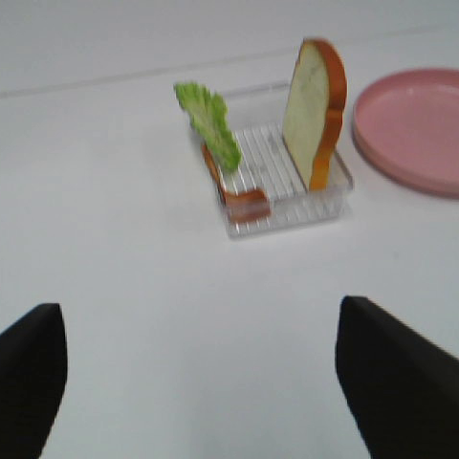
Q: Straight-line distance, gripper fingertips to the bread?
a: 0.27 m
b: 0.39 m
A: b
